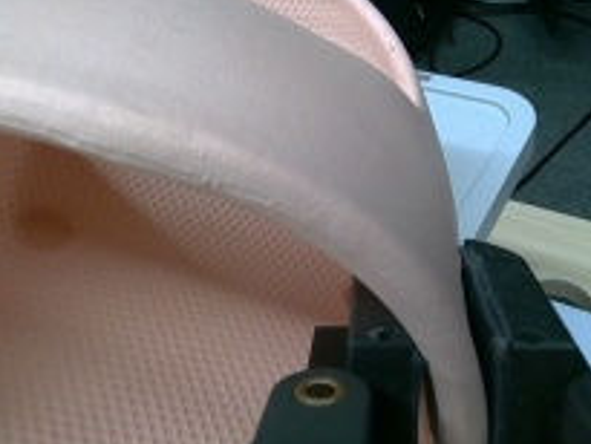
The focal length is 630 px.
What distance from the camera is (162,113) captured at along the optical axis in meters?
0.071

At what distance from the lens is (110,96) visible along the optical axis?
71mm

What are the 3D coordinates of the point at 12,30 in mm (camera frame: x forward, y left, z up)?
(80, 33, 23)

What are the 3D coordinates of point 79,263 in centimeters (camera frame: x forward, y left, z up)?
(17.5, 5.7, -1.1)

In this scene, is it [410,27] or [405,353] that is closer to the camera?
[405,353]

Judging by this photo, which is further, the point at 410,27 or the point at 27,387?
the point at 410,27

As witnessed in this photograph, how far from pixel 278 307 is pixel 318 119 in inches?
3.66

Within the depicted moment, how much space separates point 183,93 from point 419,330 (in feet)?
0.132

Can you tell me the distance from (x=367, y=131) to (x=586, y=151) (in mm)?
1468

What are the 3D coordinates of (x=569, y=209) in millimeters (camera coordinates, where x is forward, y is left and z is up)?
(1280, -586, 28)

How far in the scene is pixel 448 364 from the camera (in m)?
0.077

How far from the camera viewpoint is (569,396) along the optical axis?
67 mm

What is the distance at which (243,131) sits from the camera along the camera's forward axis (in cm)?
7.3

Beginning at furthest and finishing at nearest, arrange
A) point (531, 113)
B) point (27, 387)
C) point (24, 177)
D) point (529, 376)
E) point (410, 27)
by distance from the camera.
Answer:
point (410, 27)
point (531, 113)
point (24, 177)
point (27, 387)
point (529, 376)

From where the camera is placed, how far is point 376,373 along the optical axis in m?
0.077

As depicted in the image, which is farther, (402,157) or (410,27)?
(410,27)

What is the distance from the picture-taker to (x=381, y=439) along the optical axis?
77mm

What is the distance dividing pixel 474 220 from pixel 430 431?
125 millimetres

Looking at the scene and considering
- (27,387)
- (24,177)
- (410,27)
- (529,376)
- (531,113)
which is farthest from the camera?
(410,27)

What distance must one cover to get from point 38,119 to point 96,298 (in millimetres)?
108

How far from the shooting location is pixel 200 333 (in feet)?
0.538

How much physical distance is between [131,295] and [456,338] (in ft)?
0.370

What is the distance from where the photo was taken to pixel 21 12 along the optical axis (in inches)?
3.29
